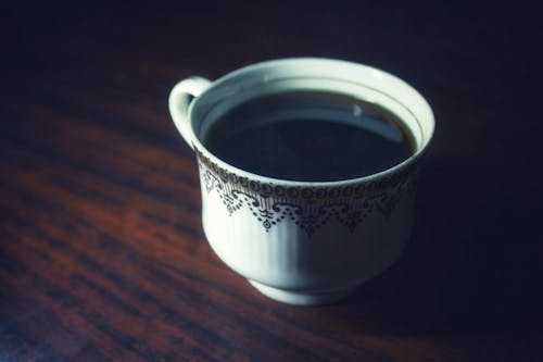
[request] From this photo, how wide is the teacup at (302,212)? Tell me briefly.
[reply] The breadth of the teacup at (302,212) is about 84mm.
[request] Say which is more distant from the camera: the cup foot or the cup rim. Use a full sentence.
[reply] Depth comparison of the cup foot and the cup rim: the farther is the cup foot.
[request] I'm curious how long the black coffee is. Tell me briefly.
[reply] The longest visible dimension of the black coffee is 78mm.
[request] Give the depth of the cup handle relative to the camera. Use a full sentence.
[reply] From the viewpoint of this photo, the cup handle is 352mm away.
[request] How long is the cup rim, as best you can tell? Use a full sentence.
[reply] The object referred to as the cup rim is roughly 79mm long.
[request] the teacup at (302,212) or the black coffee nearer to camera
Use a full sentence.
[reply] Between the teacup at (302,212) and the black coffee, the one more in the foreground is the teacup.
